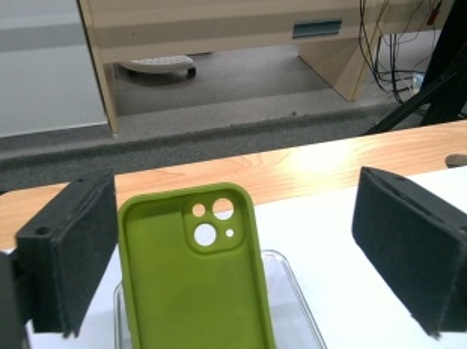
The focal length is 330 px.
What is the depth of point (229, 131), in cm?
146.3
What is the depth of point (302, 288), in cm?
25.6
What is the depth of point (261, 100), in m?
1.654
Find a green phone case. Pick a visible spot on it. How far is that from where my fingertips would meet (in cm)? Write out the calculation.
Where the fingertips would meet: pixel (230, 189), depth ≈ 11.4 cm
Green phone case: pixel (193, 282), depth ≈ 18.3 cm
Ahead = object depth - fingertip depth = 18.3 - 11.4 = 6.9 cm
Right of the fingertips ≈ -1.5 cm
Down from the fingertips ≈ 5.7 cm
Straight-line distance = √(ahead² + right² + down²) = √(6.9² + (-1.5)² + 5.7²) = 9.1 cm
